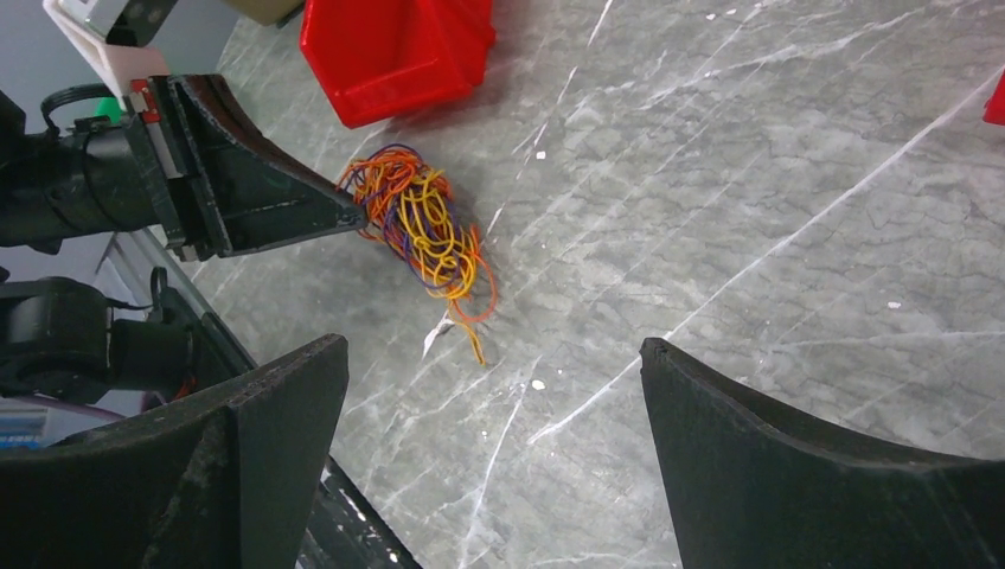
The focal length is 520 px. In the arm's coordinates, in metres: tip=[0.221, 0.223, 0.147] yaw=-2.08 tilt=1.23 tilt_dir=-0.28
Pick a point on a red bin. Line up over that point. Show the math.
Red bin: at (396, 52)
Going straight down, the gripper lands at: (649, 385)
Offset right in the image: about -0.188 m
Offset up in the image: about 0.282 m
Image right, in the arm's axes = (cos(yaw), sin(yaw)) = (cos(-2.08), sin(-2.08)) = (-0.487, -0.873)
Image up, in the arm's axes = (-sin(yaw), cos(yaw)) = (0.873, -0.487)
Move = offset right * image right + offset up * image up = -0.188 * (-0.487, -0.873) + 0.282 * (0.873, -0.487) = (0.338, 0.027) m
Target = tip + move = (0.221, 0.223) + (0.338, 0.027) = (0.559, 0.250) m
Length of the move = sqrt(0.338^2 + 0.027^2) = 0.339 m
Already lined up (within 0.02 m)? 0.339 >= 0.02, so no
